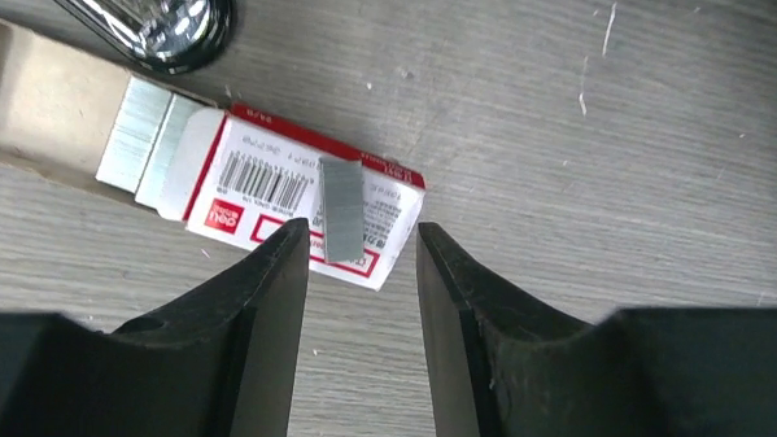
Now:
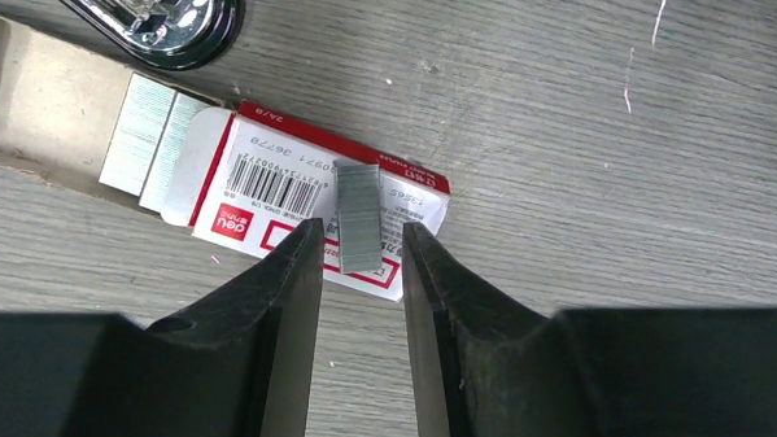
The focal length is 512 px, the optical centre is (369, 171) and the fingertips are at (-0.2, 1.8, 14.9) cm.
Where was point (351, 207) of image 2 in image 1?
[335, 201]
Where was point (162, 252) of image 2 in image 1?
[155, 246]
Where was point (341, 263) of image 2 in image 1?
[326, 254]
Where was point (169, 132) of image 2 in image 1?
[164, 132]
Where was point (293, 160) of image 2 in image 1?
[282, 157]
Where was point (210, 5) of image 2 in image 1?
[206, 14]
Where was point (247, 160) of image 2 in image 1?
[238, 157]
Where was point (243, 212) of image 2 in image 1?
[234, 206]
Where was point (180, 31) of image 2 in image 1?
[178, 38]
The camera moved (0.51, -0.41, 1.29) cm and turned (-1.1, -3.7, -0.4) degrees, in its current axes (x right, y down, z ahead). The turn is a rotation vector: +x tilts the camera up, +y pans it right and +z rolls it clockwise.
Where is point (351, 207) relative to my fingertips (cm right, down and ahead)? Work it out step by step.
Match in image 1: (335, 201)
Lens distortion: small
Without the rotation = (335, 201) rotated by (1.1, 3.7, 0.4) degrees = (368, 191)
Parallax in x = 368 − 351 = 17 px
Pixels from centre = 368 − 369 = -1 px
Depth = (focal length × move right − pixels from centre × move ahead) / parallax = (512 × 0.51 − (-1) × 1.29) / 17 = (261.12 − (-1.29)) / 17 = 262.41 / 17 = 15.4 cm
Right of the camera = (x − centre x) × depth / focal length = (351 − 369) × 15.4 / 512 = -0.5 cm
Down from the camera = (y − centre y) × depth / focal length = (207 − 171) × 15.4 / 512 = 1.1 cm
From the fingertips = (right, down, depth) − fingertips = (-0.5, 1.1, 15.4) − (-0.2, 1.8, 14.9) = (-0.3, -0.7, 0.5) cm
Between the fingers? maybe
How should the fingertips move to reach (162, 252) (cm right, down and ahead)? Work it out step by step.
Match in image 1: (155, 246)
Lens distortion: small
Without the rotation = (155, 246) rotated by (1.1, 3.7, 0.4) degrees = (193, 233)
Parallax in x = 193 − 162 = 31 px
Pixels from centre = 193 − 369 = -176 px
Depth = (focal length × move right − pixels from centre × move ahead) / parallax = (512 × 0.51 − (-176) × 1.29) / 31 = (261.12 − (-227.04)) / 31 = 488.16 / 31 = 15.7 cm
Right of the camera = (x − centre x) × depth / focal length = (162 − 369) × 15.7 / 512 = -6.3 cm
Down from the camera = (y − centre y) × depth / focal length = (252 − 171) × 15.7 / 512 = 2.5 cm
From the fingertips = (right, down, depth) − fingertips = (-6.3, 2.5, 15.7) − (-0.2, 1.8, 14.9) = (-6.1, 0.7, 0.8) cm
Between the fingers? no
